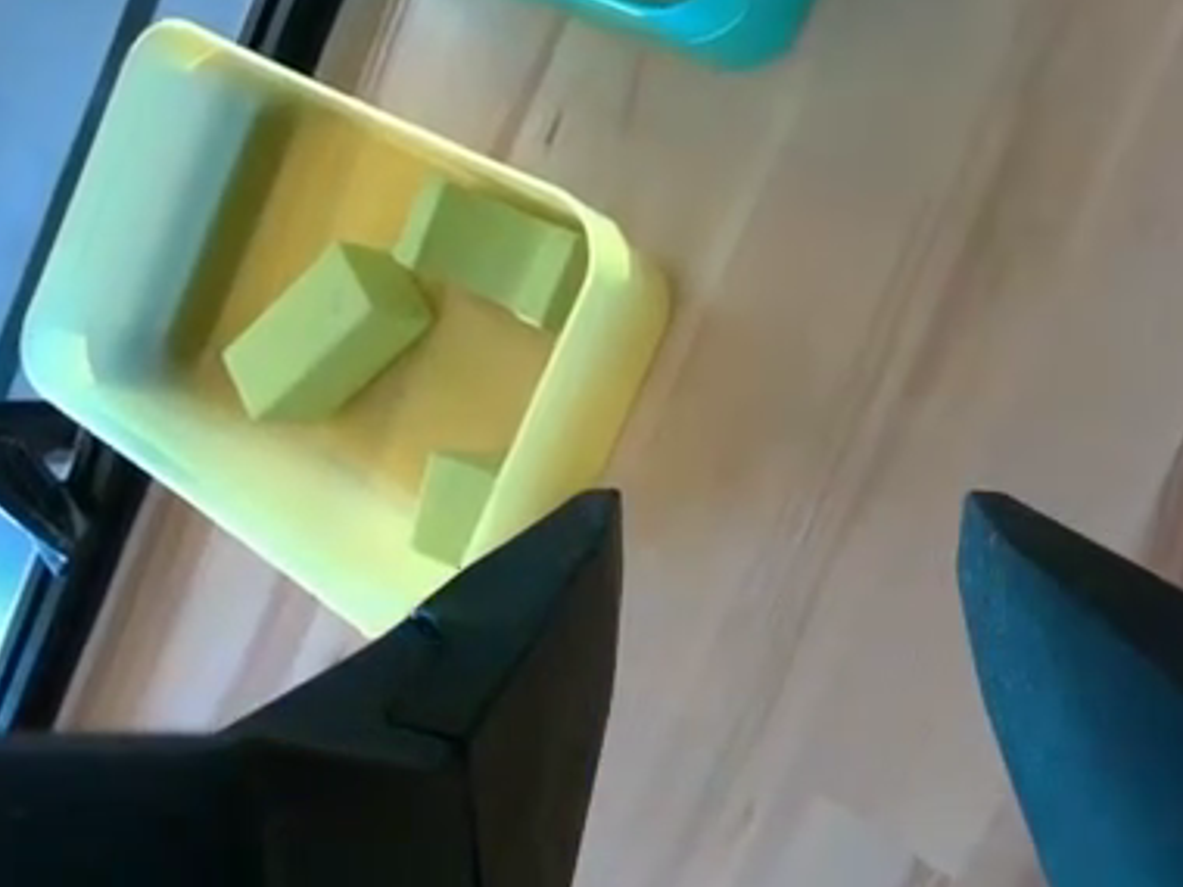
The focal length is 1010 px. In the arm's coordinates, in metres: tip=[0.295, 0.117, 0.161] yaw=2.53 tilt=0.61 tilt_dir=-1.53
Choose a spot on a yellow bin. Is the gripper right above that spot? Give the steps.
Yellow bin: pixel (431, 396)
Spot straight below the gripper: (1006, 512)
Gap right in the picture ~ -0.185 m
Gap up in the picture ~ 0.037 m
Picture right, in the arm's axes = (cos(yaw), sin(yaw)) = (cos(2.53), sin(2.53)) = (-0.819, 0.574)
Picture up, in the arm's axes = (-sin(yaw), cos(yaw)) = (-0.574, -0.819)
Move = gap right * picture right + gap up * picture up = -0.185 * (-0.819, 0.574) + 0.037 * (-0.574, -0.819) = (0.130, -0.136) m
New position = tip + move = (0.295, 0.117) + (0.130, -0.136) = (0.425, -0.019) m
Distance to move = sqrt(0.130**2 + (-0.136)**2) = 0.188 m
Lined up (within 0.02 m)? 0.188 >= 0.02, so no
